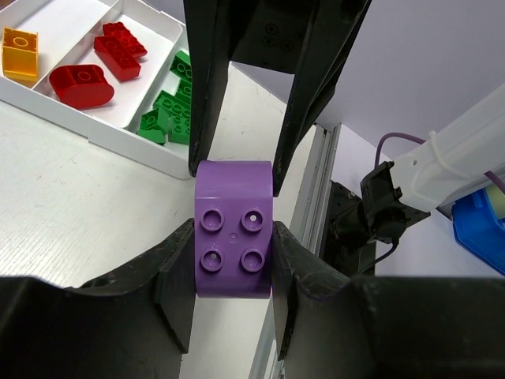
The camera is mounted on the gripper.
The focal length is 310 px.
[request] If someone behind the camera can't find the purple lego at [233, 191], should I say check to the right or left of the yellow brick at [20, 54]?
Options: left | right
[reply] right
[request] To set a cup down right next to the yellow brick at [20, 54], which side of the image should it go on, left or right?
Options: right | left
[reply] left
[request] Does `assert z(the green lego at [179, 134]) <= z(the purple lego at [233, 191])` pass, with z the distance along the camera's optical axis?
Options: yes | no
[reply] no
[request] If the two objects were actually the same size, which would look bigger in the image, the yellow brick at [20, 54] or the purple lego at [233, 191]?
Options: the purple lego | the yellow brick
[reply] the purple lego
